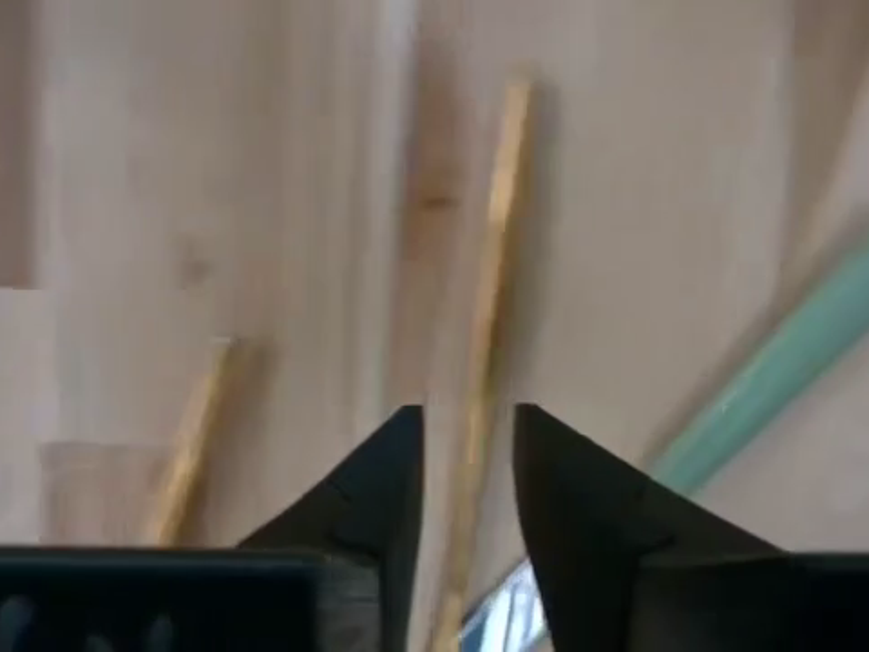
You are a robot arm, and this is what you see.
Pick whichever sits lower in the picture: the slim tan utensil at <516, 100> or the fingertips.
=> The fingertips are lower in the picture.
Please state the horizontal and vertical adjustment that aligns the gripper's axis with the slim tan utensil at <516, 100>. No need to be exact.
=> Translate 12 mm right and 59 mm up.
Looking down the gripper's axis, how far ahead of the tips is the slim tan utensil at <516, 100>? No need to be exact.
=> I'd say 54 mm.
